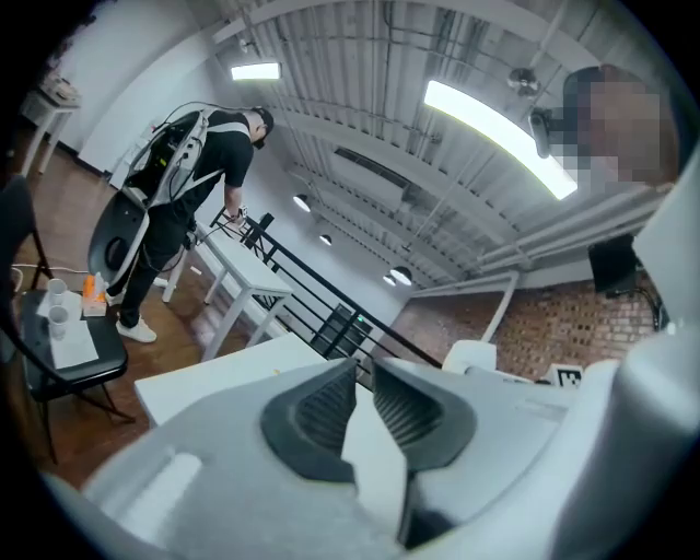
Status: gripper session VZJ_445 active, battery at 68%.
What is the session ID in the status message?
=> The session ID is VZJ_445.
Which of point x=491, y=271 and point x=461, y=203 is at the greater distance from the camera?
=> point x=491, y=271
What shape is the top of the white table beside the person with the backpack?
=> Rectangular
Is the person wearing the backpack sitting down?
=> No, they are standing.
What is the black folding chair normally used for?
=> Sitting on
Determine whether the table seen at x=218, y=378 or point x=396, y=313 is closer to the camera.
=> the table seen at x=218, y=378
